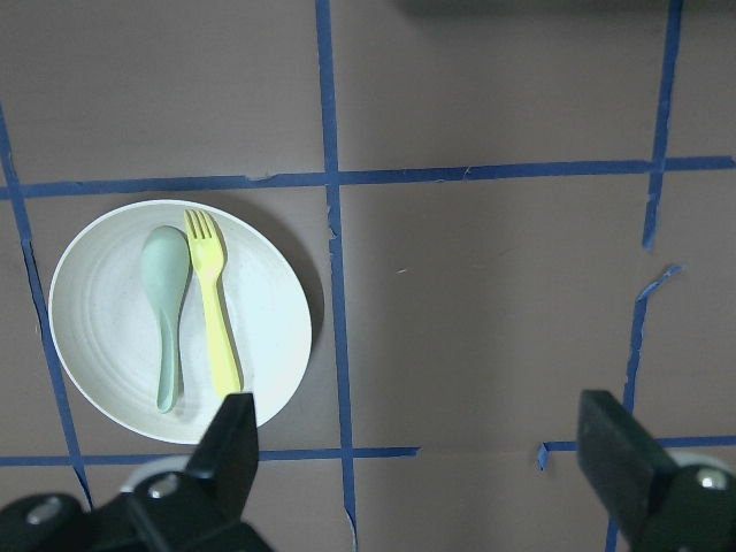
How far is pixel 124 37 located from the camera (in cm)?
37.0

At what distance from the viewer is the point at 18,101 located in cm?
38.3

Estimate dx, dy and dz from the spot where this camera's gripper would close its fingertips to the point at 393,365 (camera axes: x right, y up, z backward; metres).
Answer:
(0.002, -0.036, -0.284)

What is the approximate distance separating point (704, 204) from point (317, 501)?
1.320ft

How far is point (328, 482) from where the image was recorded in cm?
47.8

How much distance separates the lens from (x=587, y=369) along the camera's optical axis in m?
0.44

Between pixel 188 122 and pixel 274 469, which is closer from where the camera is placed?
pixel 188 122

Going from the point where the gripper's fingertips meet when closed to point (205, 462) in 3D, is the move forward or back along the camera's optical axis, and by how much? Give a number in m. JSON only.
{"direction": "back", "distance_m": 0.050}

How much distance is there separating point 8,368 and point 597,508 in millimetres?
526

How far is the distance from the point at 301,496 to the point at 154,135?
1.076 feet

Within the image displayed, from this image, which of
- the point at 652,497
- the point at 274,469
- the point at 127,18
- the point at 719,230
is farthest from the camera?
the point at 274,469

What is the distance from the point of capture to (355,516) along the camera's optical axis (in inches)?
19.19

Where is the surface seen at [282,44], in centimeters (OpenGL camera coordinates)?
(-6.6, 15.9, -37.0)

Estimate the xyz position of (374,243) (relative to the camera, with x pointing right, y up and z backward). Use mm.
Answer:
(-2, 24, -413)

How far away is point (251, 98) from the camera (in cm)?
38.1

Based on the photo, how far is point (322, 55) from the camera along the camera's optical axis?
372 mm

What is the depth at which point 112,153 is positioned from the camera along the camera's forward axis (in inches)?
15.54

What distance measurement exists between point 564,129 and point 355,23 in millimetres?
164

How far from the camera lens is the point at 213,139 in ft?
1.28

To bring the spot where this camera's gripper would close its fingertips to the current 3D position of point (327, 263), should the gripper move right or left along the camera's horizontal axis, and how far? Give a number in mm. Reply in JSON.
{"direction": "left", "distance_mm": 51}

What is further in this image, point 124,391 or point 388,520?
point 388,520

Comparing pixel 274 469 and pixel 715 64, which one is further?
pixel 274 469

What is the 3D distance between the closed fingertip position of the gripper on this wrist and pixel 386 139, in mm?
267

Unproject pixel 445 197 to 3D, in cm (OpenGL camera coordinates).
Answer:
(5.1, 5.8, -40.1)

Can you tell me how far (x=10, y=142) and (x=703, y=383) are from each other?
0.57 m

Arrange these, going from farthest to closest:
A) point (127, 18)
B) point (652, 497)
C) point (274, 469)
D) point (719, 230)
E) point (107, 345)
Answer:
1. point (274, 469)
2. point (107, 345)
3. point (719, 230)
4. point (127, 18)
5. point (652, 497)

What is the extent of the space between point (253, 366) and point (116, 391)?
0.11m
